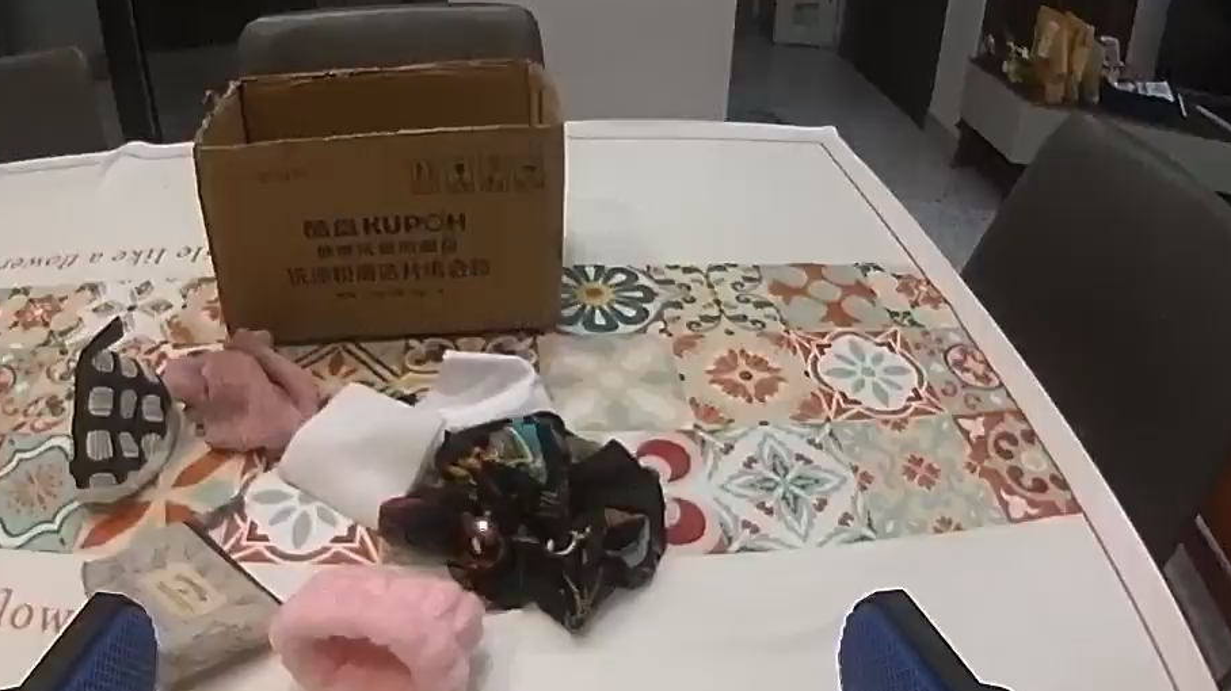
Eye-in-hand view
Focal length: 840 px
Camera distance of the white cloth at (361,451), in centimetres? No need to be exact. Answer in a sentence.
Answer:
The white cloth at (361,451) is at a depth of 46 cm.
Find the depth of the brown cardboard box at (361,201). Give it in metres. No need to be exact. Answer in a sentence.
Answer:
The depth of the brown cardboard box at (361,201) is 0.50 m.
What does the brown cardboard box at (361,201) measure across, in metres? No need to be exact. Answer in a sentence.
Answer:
The span of the brown cardboard box at (361,201) from edge to edge is 0.23 m.
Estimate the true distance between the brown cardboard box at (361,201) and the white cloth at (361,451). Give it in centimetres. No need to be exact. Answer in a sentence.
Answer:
Going straight from the brown cardboard box at (361,201) to the white cloth at (361,451) covers 16 cm.
